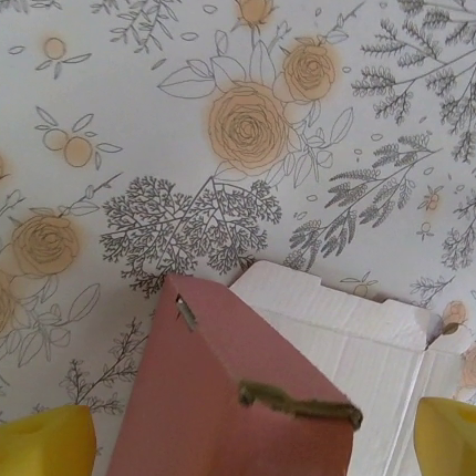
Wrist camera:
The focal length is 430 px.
**Question:** For the creased whitish cardboard at pixel <366, 343> to come late in a sideways sweep across the picture, which side should the sweep start on, left or right?
**Answer:** left

**Question:** If someone blew on the creased whitish cardboard at pixel <366, 343> from the side facing away from the middle of the photo, which way would it drift in the image, right or left?
**Answer:** left

